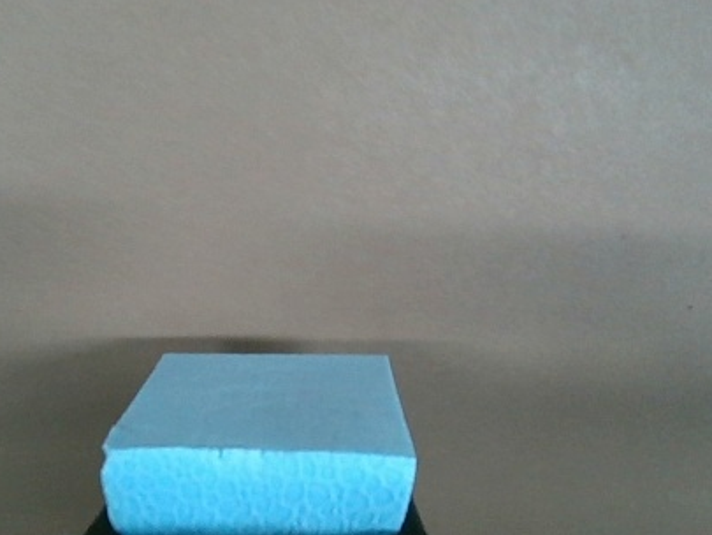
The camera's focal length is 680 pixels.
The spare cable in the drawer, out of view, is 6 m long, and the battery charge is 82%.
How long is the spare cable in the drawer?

The spare cable in the drawer is 6 m long.

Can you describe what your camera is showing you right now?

I see a blue, foam-like block at the bottom of the view, with a bubbly texture on its bright front face and a smoother, duller top. Small dark parts show at its lower corners. Behind it is a plain beige-grey surface with soft shadows and nothing else on it apart from a tiny dark speck.

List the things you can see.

blue foam-like block, small dark parts, plain beige-grey surface

How far does the camera sit from pixel (371, 102), in inches?

8.2 inches

How far into the scene is pixel (382, 51), counting from the camera, in inches?

8.1 inches

what depth is pixel (357, 231) at
In inches, please.

8.4 inches

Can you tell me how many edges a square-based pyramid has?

A square-based pyramid has eight edges.

Let me know the depth of the blue block at (261, 461). In inches, please.

4.7 inches

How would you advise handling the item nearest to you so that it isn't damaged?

Use only light pressure, because it looks like soft foam that could dent or crumble.

